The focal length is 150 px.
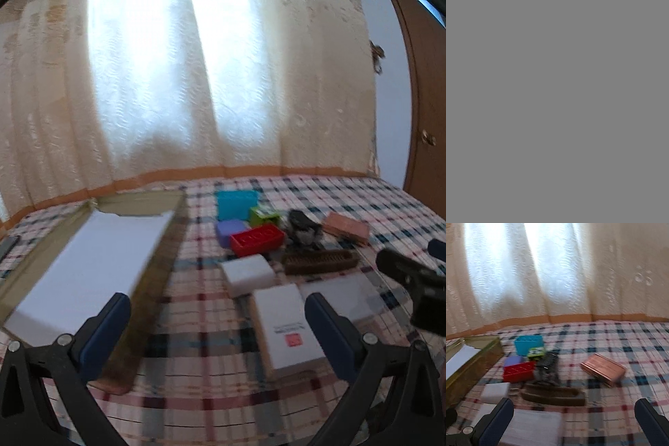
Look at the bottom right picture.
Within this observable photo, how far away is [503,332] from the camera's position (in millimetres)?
533

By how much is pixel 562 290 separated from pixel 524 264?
0.15 m

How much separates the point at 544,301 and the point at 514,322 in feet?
0.48

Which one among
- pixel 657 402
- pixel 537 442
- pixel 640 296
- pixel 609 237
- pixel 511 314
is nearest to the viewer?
pixel 537 442

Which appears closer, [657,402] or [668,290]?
[657,402]

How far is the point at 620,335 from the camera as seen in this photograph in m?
0.37

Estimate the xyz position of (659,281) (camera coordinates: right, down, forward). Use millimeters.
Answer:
(324, -192, 379)

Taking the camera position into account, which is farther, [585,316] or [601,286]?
[585,316]

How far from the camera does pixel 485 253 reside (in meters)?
0.45

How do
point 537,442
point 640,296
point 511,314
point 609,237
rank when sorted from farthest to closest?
point 511,314, point 640,296, point 609,237, point 537,442

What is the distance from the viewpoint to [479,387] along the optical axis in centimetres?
25.4

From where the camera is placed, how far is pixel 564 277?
0.44 meters

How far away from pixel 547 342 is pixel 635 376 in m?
0.24

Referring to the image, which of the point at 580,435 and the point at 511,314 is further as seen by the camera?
the point at 511,314

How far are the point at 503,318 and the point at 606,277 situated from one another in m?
0.41

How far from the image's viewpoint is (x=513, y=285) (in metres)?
0.49

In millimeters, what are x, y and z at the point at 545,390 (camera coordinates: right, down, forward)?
(-20, 83, 206)

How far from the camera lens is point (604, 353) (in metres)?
0.30

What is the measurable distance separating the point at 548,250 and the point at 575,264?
9.7cm

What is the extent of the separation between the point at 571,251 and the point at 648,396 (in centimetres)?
42.1

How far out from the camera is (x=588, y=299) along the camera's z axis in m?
0.47

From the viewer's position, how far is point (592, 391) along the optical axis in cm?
20.7

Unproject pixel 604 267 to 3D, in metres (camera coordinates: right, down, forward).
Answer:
(0.138, -0.215, 0.409)
